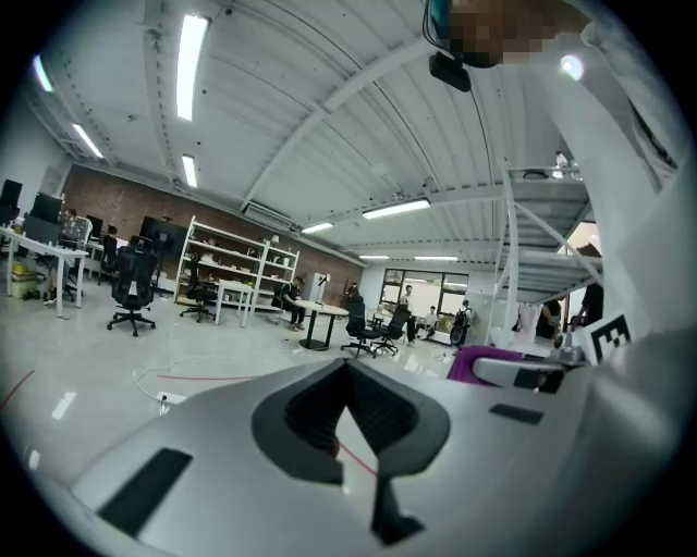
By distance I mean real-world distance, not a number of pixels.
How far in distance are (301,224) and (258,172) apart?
2.456m

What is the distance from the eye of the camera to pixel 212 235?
346.4 centimetres

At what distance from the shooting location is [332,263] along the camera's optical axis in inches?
230.31

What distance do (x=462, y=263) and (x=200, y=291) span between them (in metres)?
6.444

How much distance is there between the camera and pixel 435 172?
178.7 centimetres

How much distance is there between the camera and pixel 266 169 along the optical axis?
2.132 meters

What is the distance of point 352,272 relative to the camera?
614.5 centimetres

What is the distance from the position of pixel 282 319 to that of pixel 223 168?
3643 millimetres

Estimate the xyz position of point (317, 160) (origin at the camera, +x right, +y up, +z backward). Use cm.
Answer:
(-42.0, 169.7, -205.1)

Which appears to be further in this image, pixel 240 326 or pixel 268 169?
pixel 240 326

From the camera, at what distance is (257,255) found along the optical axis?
4.189 meters

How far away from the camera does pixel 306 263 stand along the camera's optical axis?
5.351 m

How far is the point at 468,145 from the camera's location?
3.989 feet

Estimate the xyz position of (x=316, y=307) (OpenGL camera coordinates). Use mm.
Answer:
(-487, -479, -2587)

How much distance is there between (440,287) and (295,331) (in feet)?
14.252

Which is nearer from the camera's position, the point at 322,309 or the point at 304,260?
the point at 322,309

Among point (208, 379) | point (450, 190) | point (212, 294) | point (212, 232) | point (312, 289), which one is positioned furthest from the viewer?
point (312, 289)

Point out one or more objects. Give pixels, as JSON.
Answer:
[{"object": "cloth", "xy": [466, 363]}]
